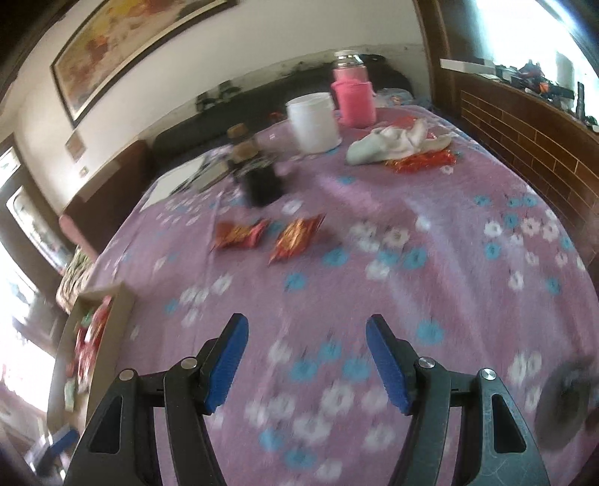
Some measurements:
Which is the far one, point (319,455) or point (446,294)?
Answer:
point (446,294)
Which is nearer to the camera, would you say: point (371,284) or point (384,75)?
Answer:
point (371,284)
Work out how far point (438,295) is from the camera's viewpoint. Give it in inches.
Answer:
approx. 6.6 inches
